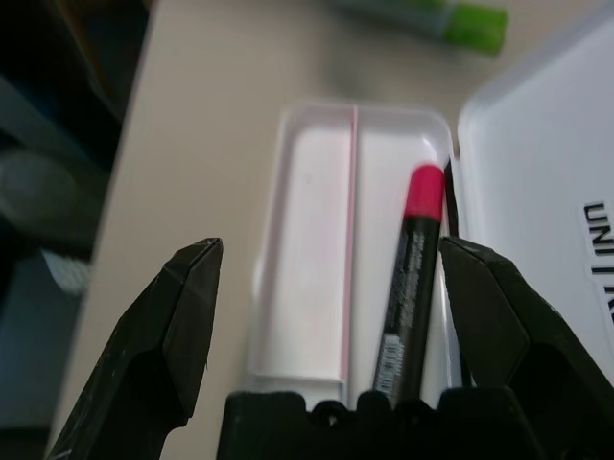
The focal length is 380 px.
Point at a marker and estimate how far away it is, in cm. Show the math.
Pixel: (408, 269)
Edges: (391, 281), (432, 287)
Apparent span = √((432 - 391)² + (287 - 281)²) = 41 px
Actual span ≈ 1.6 cm
Distance = focal length × actual span / apparent span = 380 × 1.6 / 41 = 14.8 cm
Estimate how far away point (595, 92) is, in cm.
14.0
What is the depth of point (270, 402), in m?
0.061
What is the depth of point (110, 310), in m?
0.165
